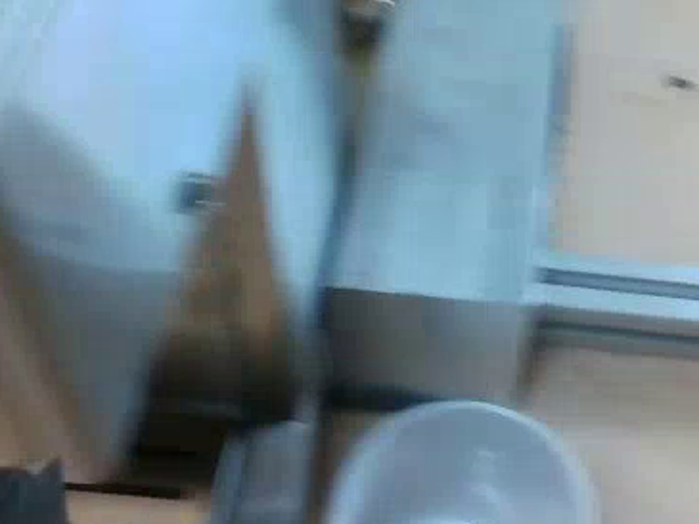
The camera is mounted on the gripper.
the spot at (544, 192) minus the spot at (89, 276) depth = 0.247 metres
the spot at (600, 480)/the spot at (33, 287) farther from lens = The spot at (600, 480)
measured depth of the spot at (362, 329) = 0.446 metres
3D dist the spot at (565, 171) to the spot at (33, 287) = 0.402 metres
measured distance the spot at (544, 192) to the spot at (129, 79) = 0.269 metres
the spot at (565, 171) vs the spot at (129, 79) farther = The spot at (565, 171)
